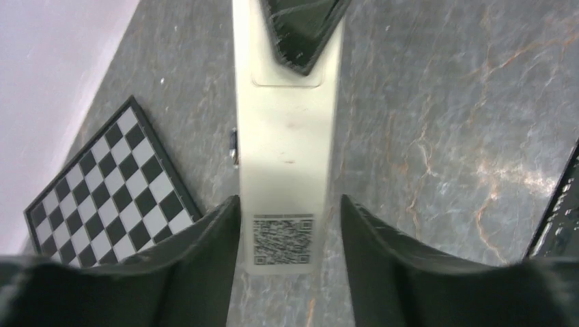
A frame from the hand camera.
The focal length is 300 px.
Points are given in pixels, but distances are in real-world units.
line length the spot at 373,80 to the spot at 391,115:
0.052 m
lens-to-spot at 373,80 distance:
0.365 m
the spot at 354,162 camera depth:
0.357 m
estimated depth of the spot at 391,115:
0.350 m
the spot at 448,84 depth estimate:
0.332 m
